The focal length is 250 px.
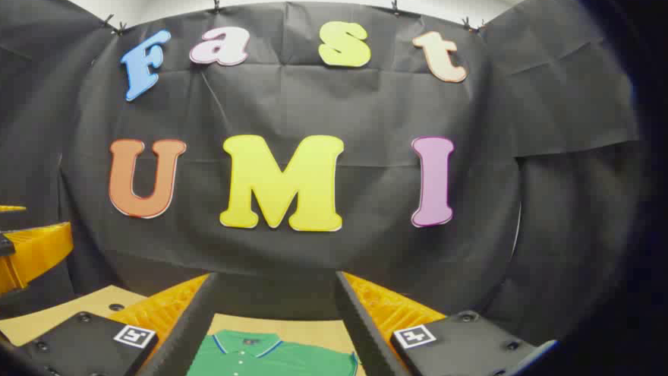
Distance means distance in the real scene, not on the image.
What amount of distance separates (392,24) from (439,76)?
0.344m

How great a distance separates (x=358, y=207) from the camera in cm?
69.1

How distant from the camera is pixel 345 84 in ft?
2.450

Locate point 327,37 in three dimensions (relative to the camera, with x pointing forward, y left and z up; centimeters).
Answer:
(77.1, -1.3, 64.7)

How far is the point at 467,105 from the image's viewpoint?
0.787m

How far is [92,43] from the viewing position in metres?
0.446

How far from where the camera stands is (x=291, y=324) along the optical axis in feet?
2.090

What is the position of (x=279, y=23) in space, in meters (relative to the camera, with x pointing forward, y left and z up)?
(0.747, 0.171, 0.742)

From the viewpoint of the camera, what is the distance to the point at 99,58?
523 millimetres

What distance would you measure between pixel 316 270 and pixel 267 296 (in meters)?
0.174

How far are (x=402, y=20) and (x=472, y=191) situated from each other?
2.883 feet

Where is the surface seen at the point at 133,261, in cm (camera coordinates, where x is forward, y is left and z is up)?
(55.7, 62.8, -29.8)

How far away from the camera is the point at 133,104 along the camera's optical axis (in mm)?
599

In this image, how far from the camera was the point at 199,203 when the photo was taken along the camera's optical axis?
0.625 m

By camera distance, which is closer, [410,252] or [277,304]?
[277,304]

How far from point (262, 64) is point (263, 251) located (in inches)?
27.40

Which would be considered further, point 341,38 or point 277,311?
point 341,38

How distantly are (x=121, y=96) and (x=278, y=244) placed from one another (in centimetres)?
84.6

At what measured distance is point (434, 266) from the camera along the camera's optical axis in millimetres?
721

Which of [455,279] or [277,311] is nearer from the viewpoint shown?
[277,311]

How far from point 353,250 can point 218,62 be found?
835mm
